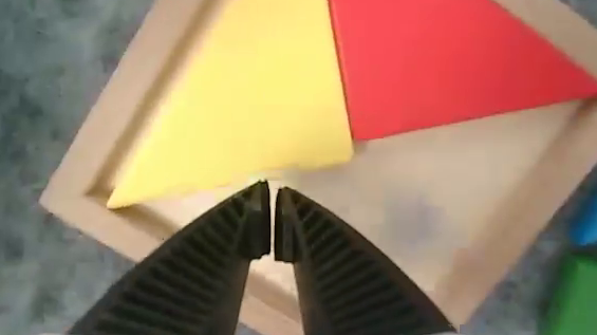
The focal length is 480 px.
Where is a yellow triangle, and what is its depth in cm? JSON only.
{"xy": [255, 106], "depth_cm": 13.1}
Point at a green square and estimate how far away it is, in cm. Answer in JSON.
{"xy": [591, 333], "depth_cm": 14.8}
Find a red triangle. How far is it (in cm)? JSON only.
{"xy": [433, 55], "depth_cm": 12.6}
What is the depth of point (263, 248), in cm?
11.5
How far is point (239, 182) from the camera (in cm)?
13.8
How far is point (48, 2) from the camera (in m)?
0.130
